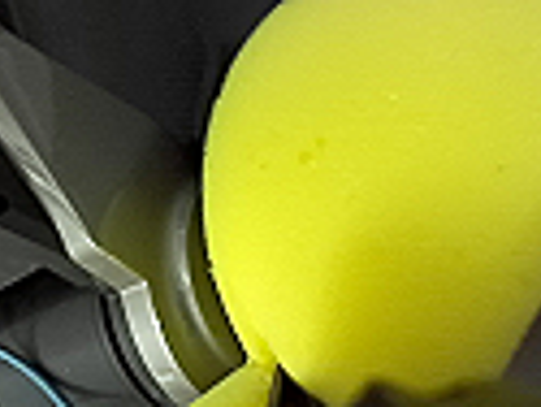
The spot at (162, 257) appears at a camera distance of 5.7 in.
The 3D distance between the spot at (179, 370) and the spot at (140, 300) comes to 1.2 in.
The straight-line distance between the spot at (110, 123) and the spot at (175, 214) is 1.8 in.
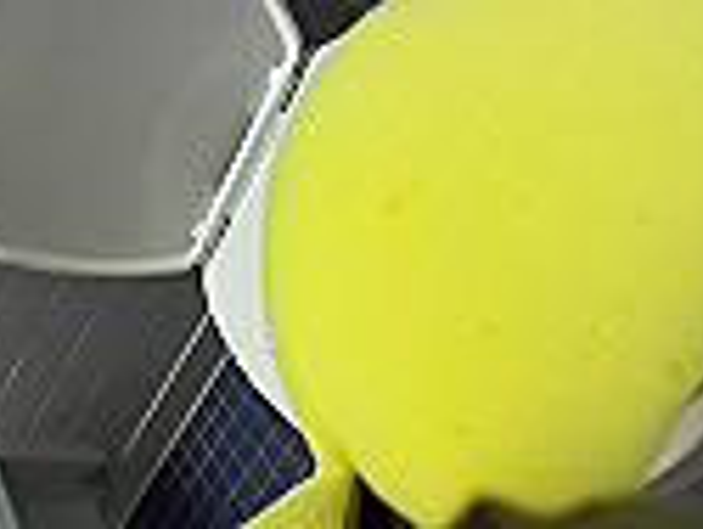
The spot at (255, 42) appears at a camera distance of 20.3 in.
The 3D distance between the spot at (2, 430) and the spot at (75, 222) comes to 23.8 in.
The straight-line distance between the raised lid at (53, 126) and the spot at (126, 222) is 4.4 in.
